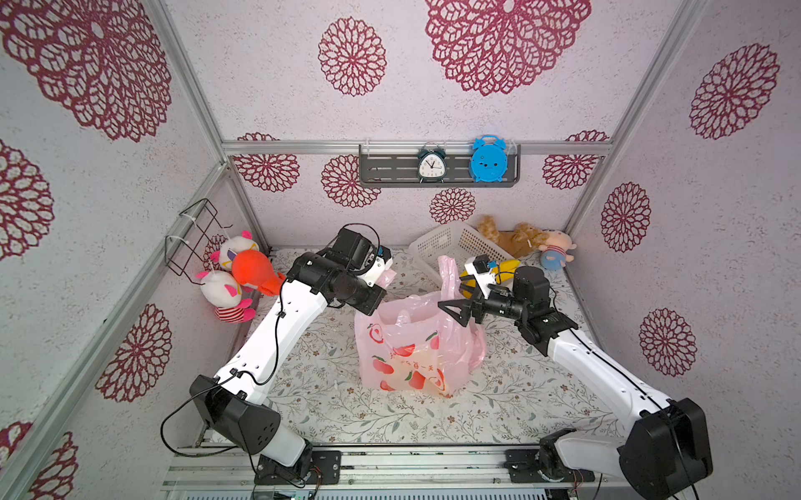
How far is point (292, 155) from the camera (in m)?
0.982
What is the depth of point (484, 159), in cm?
91.1
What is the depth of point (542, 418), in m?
0.833
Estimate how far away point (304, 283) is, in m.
0.487
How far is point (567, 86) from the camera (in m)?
0.832
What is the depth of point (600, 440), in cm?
55.9
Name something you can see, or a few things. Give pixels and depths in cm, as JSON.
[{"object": "white pink striped plush toy", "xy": [220, 288], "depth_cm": 83.9}, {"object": "blue alarm clock", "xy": [489, 159], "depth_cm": 91.5}, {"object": "brown plush teddy bear", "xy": [526, 238], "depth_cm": 109.3}, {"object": "small doll blue outfit", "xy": [553, 256], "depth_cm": 112.3}, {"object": "aluminium base rail", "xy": [202, 472], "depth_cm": 76.2}, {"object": "dark green alarm clock", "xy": [431, 166], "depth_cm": 91.8}]
